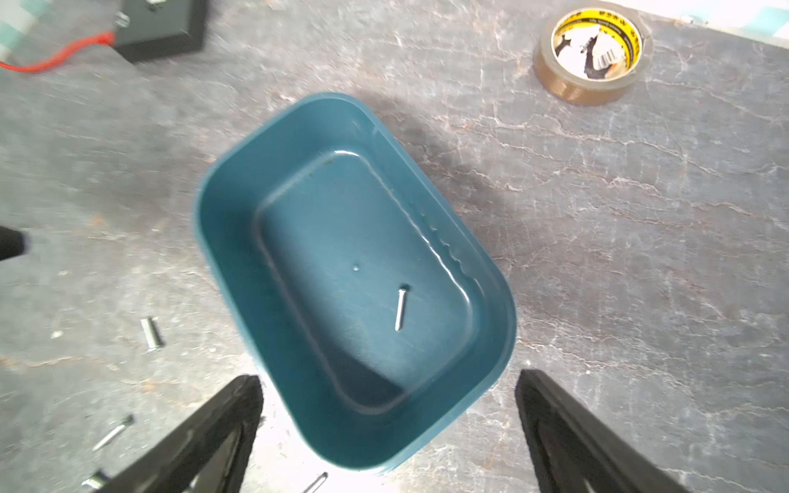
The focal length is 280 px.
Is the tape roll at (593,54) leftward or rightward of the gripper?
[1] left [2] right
2
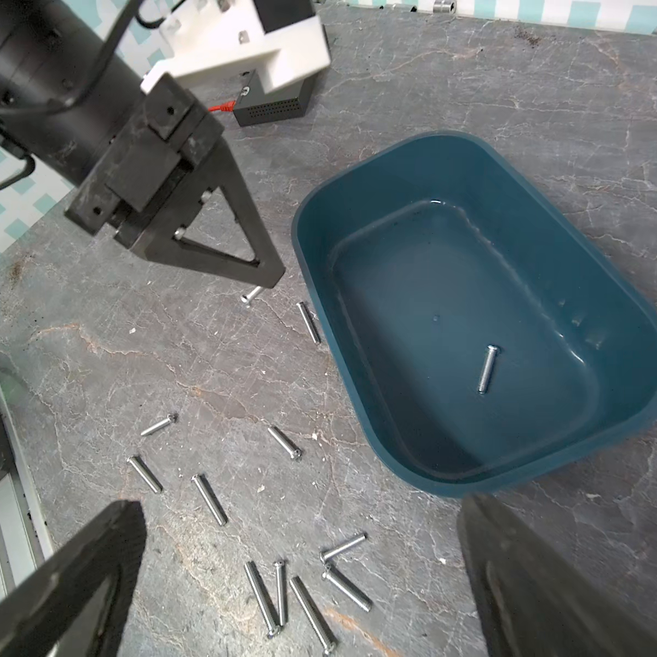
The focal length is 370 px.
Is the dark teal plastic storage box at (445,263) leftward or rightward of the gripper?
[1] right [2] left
1
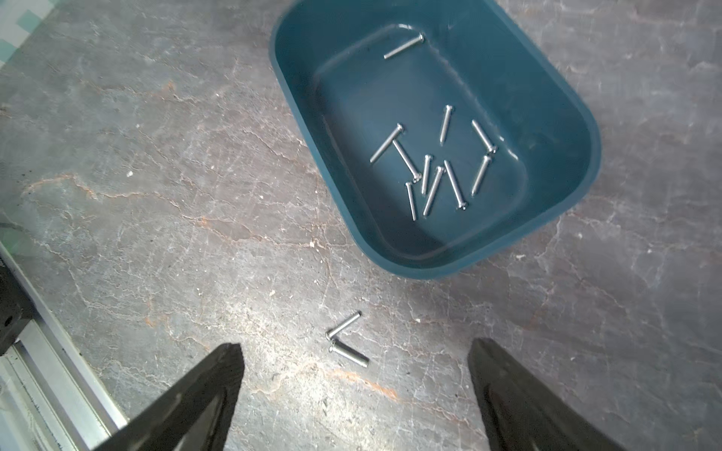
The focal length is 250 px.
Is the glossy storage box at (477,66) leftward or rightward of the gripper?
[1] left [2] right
2
